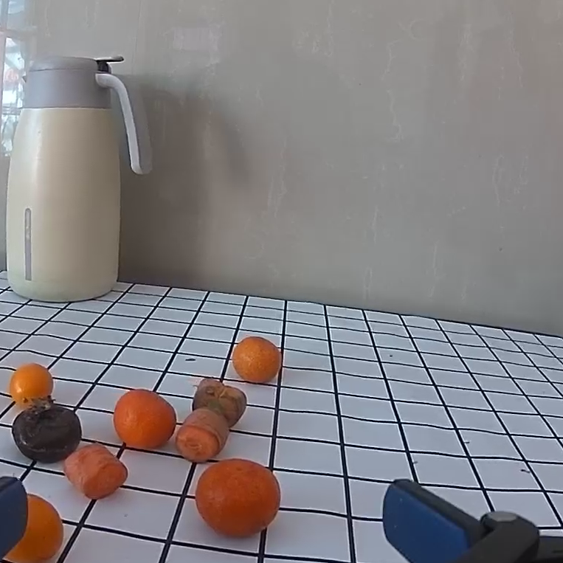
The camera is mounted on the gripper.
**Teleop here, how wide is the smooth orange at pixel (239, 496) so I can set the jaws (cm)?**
Just about 4.3 cm.

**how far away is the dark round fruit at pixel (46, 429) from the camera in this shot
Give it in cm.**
About 32.5 cm from the camera.

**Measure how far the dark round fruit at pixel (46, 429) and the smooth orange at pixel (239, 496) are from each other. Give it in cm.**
My estimate is 13.0 cm.

